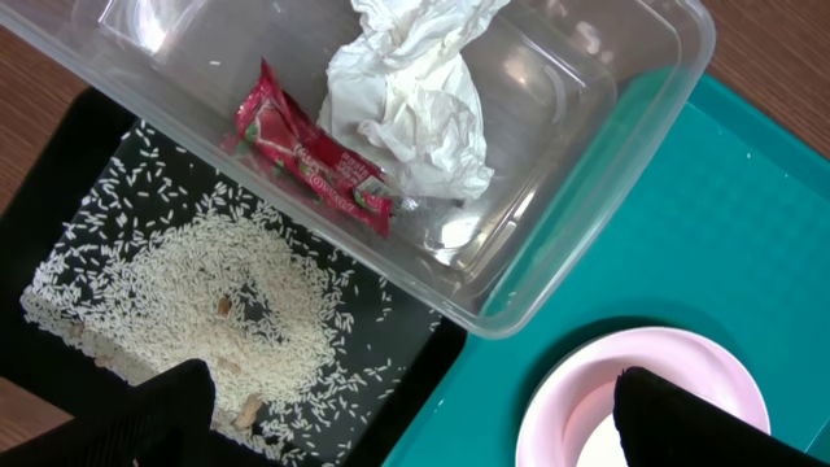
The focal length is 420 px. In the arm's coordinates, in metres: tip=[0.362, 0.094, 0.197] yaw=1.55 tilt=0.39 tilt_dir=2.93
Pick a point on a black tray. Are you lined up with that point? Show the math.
Black tray: pixel (47, 367)
Where the gripper would land: (398, 289)
Gap right in the picture ≈ -0.237 m
Gap up in the picture ≈ -0.073 m
Picture right, in the arm's axes = (cos(yaw), sin(yaw)) = (cos(1.55), sin(1.55)) = (0.021, 1.000)
Picture up, in the arm's axes = (-sin(yaw), cos(yaw)) = (-1.000, 0.021)
Move = gap right × picture right + gap up × picture up = -0.237 × (0.021, 1.000) + (-0.073) × (-1.000, 0.021) = (0.068, -0.239) m
New position = tip + move = (0.362, 0.094) + (0.068, -0.239) = (0.430, -0.145) m
Length of the move = √(0.068² + (-0.239)²) = 0.248 m
Lined up (within 0.02 m)? 0.248 ≥ 0.02, so no
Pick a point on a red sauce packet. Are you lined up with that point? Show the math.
Red sauce packet: pixel (275, 127)
Where the gripper would land: (398, 289)
Gap right in the picture ≈ -0.073 m
Gap up in the picture ≈ 0.086 m
Picture right, in the arm's axes = (cos(yaw), sin(yaw)) = (cos(1.55), sin(1.55)) = (0.021, 1.000)
Picture up, in the arm's axes = (-sin(yaw), cos(yaw)) = (-1.000, 0.021)
Move = gap right × picture right + gap up × picture up = -0.073 × (0.021, 1.000) + 0.086 × (-1.000, 0.021) = (-0.088, -0.071) m
New position = tip + move = (0.362, 0.094) + (-0.088, -0.071) = (0.274, 0.023) m
Length of the move = √((-0.088)² + (-0.071)²) = 0.113 m
Lined up (within 0.02 m)? 0.113 ≥ 0.02, so no
